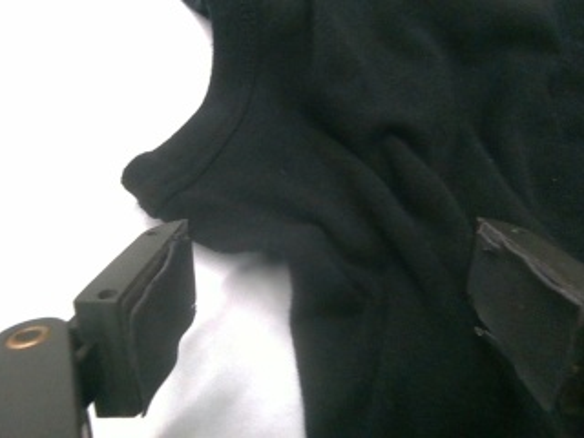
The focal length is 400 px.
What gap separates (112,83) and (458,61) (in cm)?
16.1

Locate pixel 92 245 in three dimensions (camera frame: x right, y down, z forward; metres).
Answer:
(-0.070, 0.009, 0.138)

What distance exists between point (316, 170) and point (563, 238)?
10.5 centimetres

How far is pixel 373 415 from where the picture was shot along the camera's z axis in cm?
10.7

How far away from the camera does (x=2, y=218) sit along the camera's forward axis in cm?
13.8

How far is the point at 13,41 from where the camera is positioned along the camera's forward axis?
0.176m

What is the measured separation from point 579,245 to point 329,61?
13.0 cm

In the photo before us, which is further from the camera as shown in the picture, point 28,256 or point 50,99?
point 50,99

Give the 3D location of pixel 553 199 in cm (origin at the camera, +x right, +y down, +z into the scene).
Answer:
(11.1, -0.8, 16.7)

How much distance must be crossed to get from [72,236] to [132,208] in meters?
0.023

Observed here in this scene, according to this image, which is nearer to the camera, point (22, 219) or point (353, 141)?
point (22, 219)

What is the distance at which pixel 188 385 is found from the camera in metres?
0.125

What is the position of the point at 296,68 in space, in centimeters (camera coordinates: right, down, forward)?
(0.2, -6.7, 17.5)

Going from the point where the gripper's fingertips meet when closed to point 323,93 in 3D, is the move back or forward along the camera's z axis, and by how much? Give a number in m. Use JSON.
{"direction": "forward", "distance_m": 0.059}

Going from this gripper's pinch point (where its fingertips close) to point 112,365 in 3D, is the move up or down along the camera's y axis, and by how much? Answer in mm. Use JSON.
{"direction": "down", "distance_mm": 18}

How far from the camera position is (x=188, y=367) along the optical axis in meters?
0.128

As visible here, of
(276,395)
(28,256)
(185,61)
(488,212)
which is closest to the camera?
(276,395)

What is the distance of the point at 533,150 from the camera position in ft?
0.578

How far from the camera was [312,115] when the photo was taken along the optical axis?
0.173 metres

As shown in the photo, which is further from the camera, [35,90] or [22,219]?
[35,90]

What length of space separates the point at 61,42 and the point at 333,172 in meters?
0.136

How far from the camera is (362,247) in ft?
0.453

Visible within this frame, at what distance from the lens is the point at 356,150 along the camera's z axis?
0.549ft

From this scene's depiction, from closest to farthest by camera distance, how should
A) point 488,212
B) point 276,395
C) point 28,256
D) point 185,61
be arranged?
point 276,395
point 28,256
point 488,212
point 185,61

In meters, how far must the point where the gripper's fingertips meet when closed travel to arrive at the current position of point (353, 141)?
0.070

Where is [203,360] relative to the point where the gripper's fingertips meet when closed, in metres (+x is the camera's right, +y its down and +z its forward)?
(-0.039, 0.039, 0.016)

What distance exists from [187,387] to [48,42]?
0.162 m
